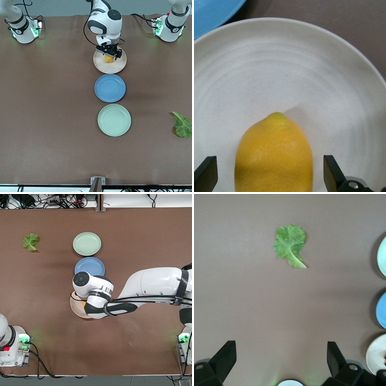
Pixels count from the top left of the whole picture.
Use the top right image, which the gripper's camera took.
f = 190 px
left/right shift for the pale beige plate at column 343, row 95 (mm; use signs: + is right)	66
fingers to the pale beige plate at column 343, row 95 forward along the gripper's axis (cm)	1.0
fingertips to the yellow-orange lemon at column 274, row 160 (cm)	4.0
